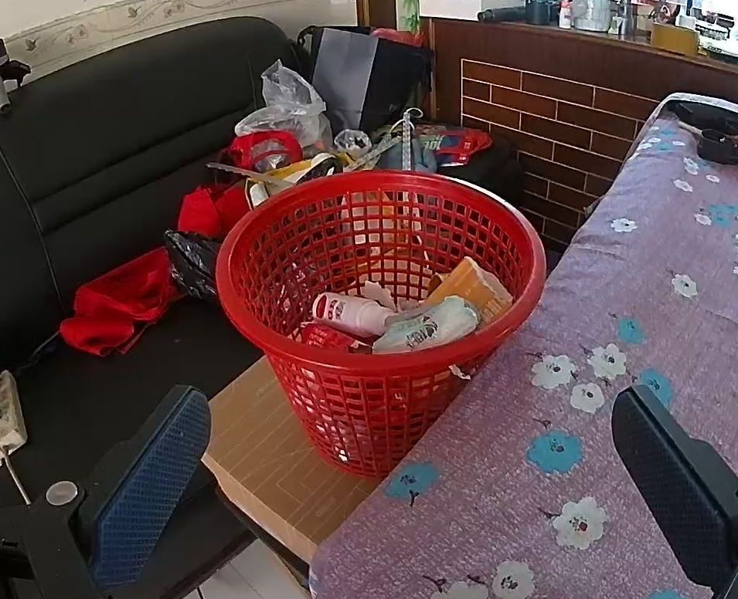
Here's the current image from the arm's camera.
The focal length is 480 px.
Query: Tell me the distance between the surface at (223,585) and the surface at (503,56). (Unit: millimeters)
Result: 1351 mm
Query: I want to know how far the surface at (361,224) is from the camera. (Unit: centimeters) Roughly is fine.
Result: 39 cm
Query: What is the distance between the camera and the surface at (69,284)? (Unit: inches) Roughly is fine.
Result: 33 in
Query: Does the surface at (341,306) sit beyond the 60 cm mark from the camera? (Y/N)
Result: N
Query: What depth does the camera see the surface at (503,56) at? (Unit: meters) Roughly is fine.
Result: 1.02 m
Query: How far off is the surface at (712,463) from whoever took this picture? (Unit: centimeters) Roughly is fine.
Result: 7 cm
